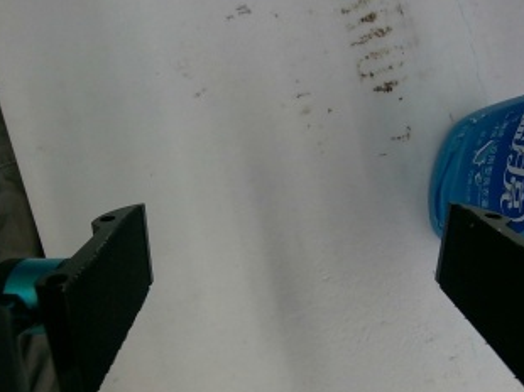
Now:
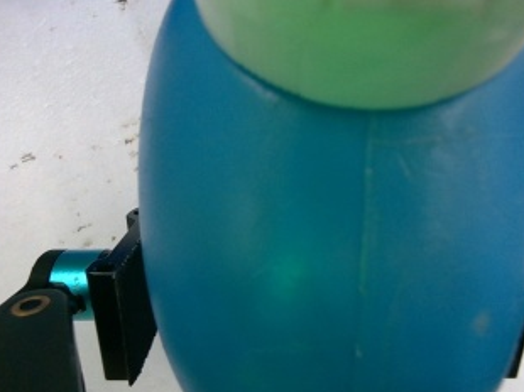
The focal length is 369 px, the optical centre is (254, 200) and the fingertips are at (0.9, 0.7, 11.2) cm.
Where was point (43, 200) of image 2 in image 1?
[262, 60]
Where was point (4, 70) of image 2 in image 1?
out of view
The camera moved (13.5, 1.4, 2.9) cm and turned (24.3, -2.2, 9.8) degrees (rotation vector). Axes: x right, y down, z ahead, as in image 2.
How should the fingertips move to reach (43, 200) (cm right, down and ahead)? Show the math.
Match in image 1: (262, 60)
Lens distortion: small
Corrected for the turn = (262, 60) rotated by (-24.3, 2.2, -9.8) degrees = (266, 221)
Disparity in x = 266 - 43 = 223 px
Pixels from centre = 266 - 254 = 12 px
Depth = (focal length · move right - pixels from centre · move ahead) / disparity = (369 · 13.5 - 12 · 2.9) / 223 = (4981.5 - 34.8) / 223 = 4946.7 / 223 = 22.2 cm
Right of the camera = (x - centre x) · depth / focal length = (43 - 254) · 22.2 / 369 = -12.7 cm
Down from the camera = (y - centre y) · depth / focal length = (200 - 200) · 22.2 / 369 = 0.0 cm
Offset = (right, down, depth) - fingertips = (-12.7, 0.0, 22.2) - (0.9, 0.7, 11.2) = (-13.6, -0.7, 11.0) cm
Would closing now pinch that exact spot? no
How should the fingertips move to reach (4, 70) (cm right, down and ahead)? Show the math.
Match in image 1: out of view, so can't triangulate
Depth ≈ 26.2 cm
Right of the camera ≈ -18.0 cm
Down from the camera ≈ -9.4 cm
Offset = (right, down, depth) - fingertips = (-18.0, -9.4, 26.2) - (0.9, 0.7, 11.2) = (-18.9, -10.1, 15.0) cm
Would closing now pinch that exact spot? no
